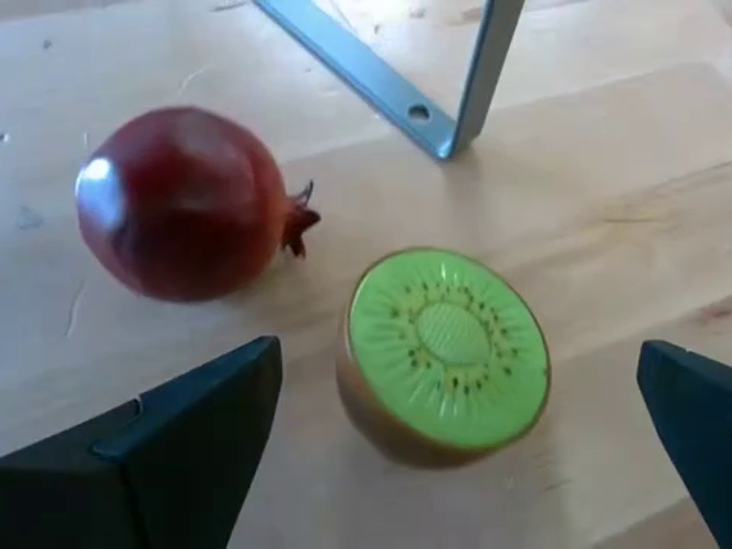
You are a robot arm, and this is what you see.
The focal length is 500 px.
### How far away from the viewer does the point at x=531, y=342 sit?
Around 4.3 in.

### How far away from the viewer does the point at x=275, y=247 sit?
Around 5.0 in.

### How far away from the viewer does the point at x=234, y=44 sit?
Around 7.2 in.

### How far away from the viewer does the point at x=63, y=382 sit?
Around 5.2 in.

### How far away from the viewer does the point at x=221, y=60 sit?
Around 7.0 in.

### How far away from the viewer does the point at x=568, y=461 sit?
Around 4.9 in.

